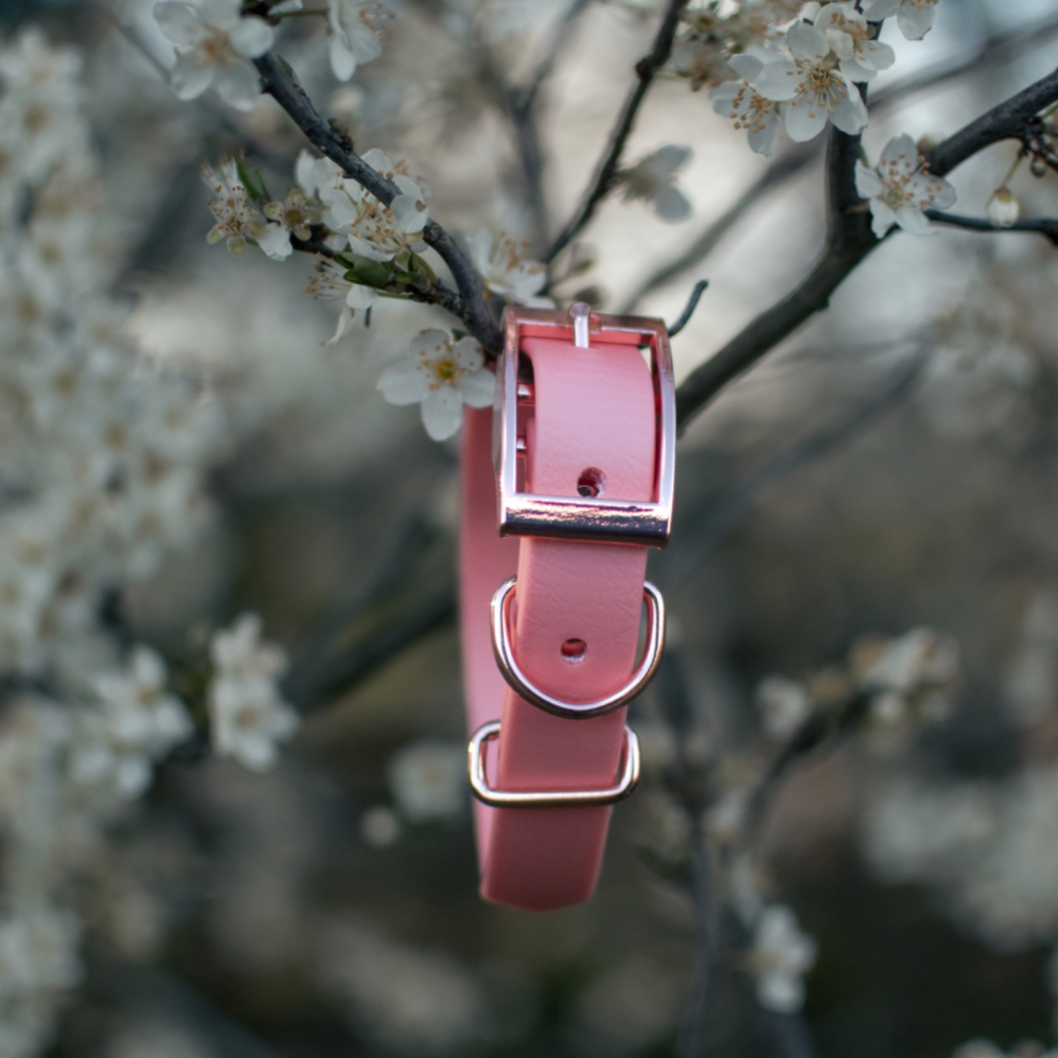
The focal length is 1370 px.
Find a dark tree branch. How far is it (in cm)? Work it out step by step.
Location: (385, 194)
Edges: (259, 58), (502, 344)
Span in pixels = √((502 − 259)² + (344 − 58)²) = 375 px
Physical span ≈ 6.6 cm
Depth = focal length × physical span / span in pixels = 1370 × 6.6 / 375 = 24.1 cm
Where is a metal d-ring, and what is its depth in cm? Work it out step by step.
Location: (576, 705)
Edges: (498, 659), (660, 659)
Span in pixels = 660 − 498 = 162 px
Physical span ≈ 3.1 cm
Depth = focal length × physical span / span in pixels = 1370 × 3.1 / 162 = 26.2 cm
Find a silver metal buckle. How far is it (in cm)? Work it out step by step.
Location: (512, 446)
Edges: (573, 306), (593, 539)
Span in pixels = √((593 − 573)² + (539 − 306)²) = 234 px
Physical span ≈ 4.3 cm
Depth = focal length × physical span / span in pixels = 1370 × 4.3 / 234 = 25.2 cm
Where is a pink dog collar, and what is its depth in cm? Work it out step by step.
Location: (562, 592)
Edges: (532, 909), (587, 308)
Span in pixels = √((587 − 532)² + (909 − 308)²) = 604 px
Physical span ≈ 11.7 cm
Depth = focal length × physical span / span in pixels = 1370 × 11.7 / 604 = 26.5 cm
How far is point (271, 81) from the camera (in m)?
0.234
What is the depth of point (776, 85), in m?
0.257
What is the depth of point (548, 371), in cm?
26.2
